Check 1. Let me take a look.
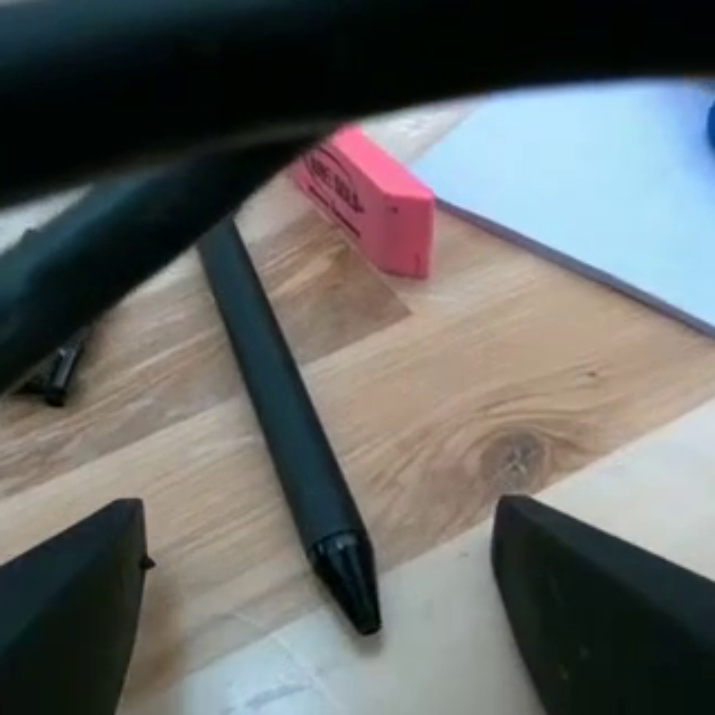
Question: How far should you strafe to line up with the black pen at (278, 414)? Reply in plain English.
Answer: Close to 0.7 cm to the left.

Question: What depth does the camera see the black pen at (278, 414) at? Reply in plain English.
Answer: Roughly 11.7 cm.

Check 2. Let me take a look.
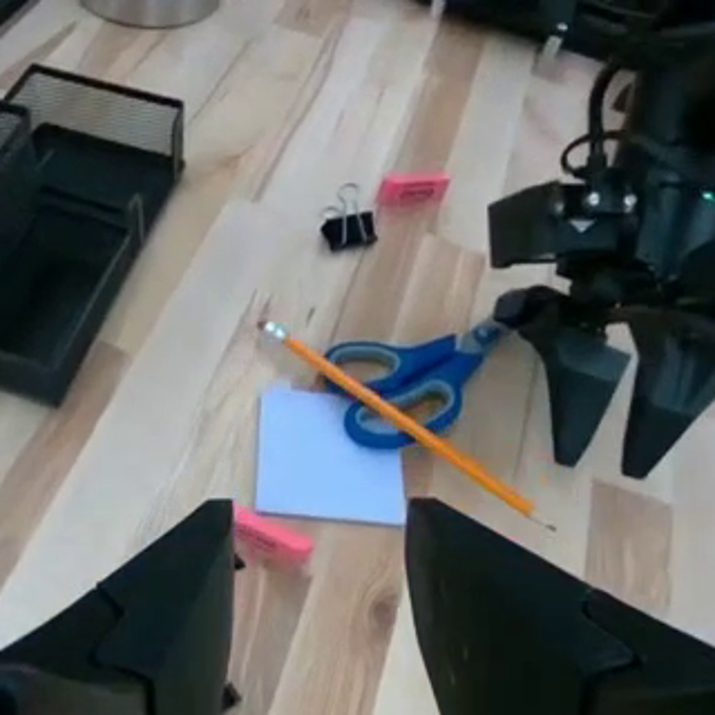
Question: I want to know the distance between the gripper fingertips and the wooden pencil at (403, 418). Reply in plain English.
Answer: It's 29.0 cm.

